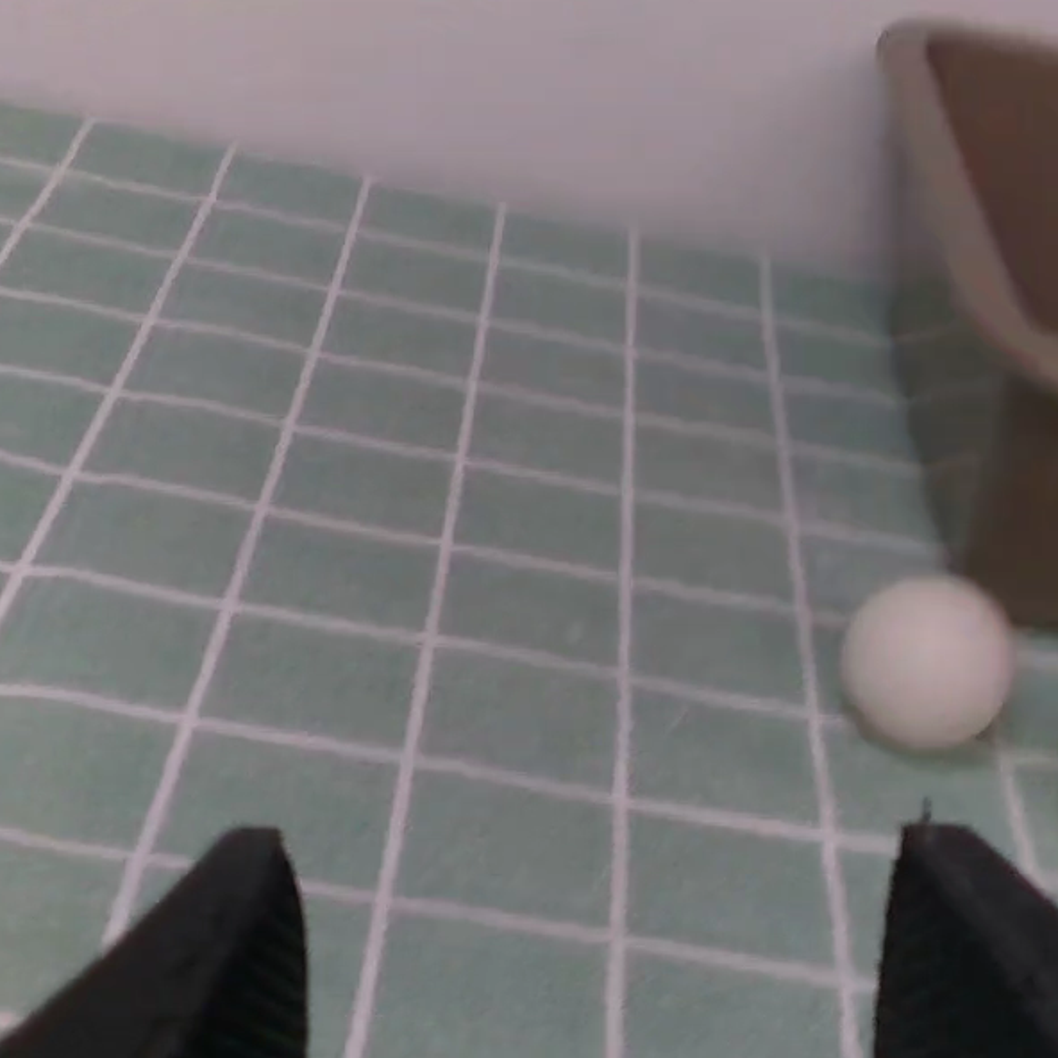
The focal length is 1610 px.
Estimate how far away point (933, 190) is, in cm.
43.2
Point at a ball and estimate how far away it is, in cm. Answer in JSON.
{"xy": [928, 635], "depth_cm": 37.9}
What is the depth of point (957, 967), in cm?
10.0
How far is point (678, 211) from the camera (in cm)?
59.2
